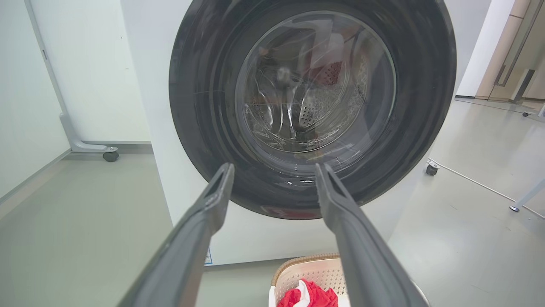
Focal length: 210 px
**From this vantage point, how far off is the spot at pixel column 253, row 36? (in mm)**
303

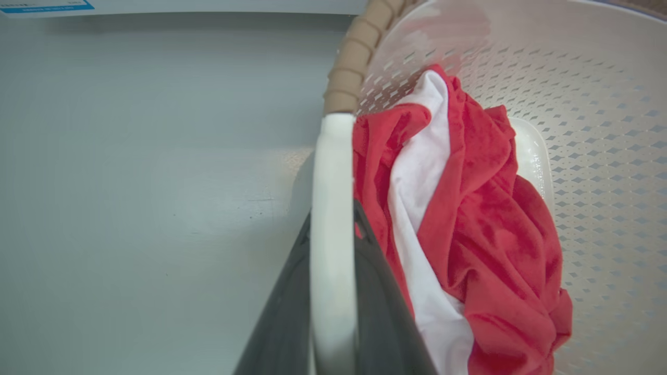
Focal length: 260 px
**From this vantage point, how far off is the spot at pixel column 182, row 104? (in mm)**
191

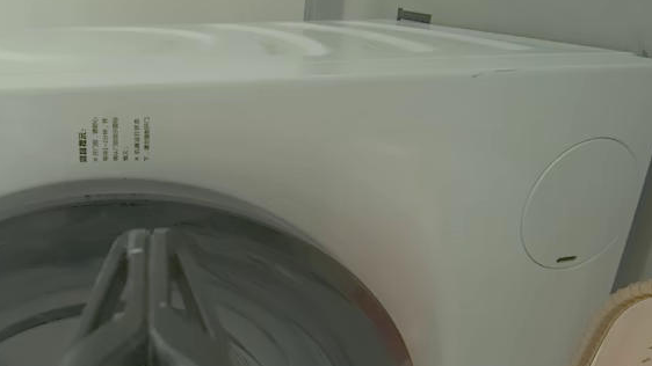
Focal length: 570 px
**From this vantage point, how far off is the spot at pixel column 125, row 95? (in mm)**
348

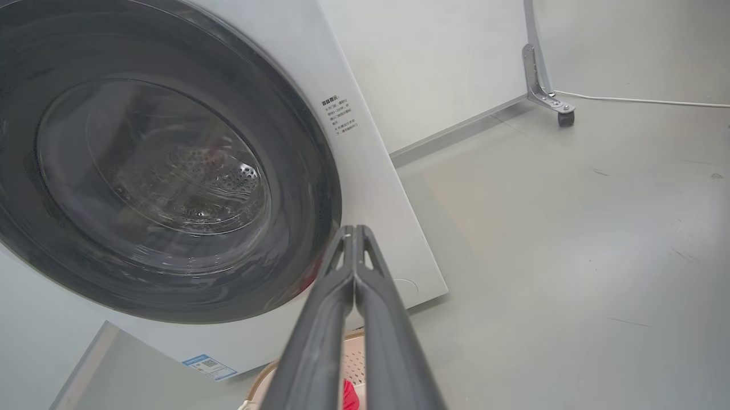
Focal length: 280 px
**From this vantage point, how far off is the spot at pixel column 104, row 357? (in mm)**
1011

